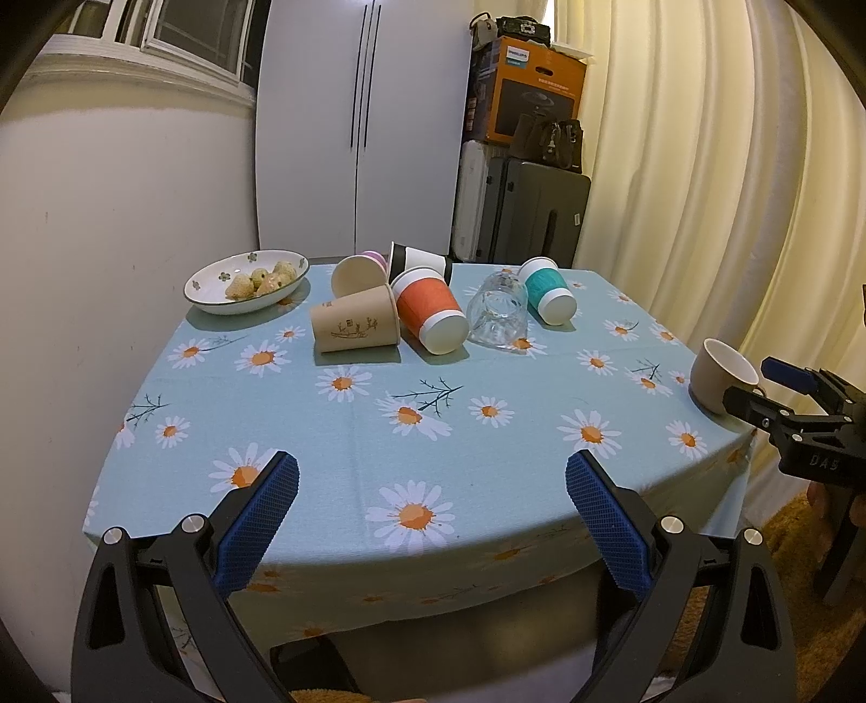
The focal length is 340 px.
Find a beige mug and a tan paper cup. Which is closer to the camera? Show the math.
Beige mug: pixel (720, 367), depth ≈ 29.9 cm
Tan paper cup: pixel (356, 320), depth ≈ 33.3 cm
Compare the depths: 29.9 < 33.3
Closer: beige mug
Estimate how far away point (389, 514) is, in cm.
21.7
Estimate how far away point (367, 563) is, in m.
0.189
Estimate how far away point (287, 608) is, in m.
0.224
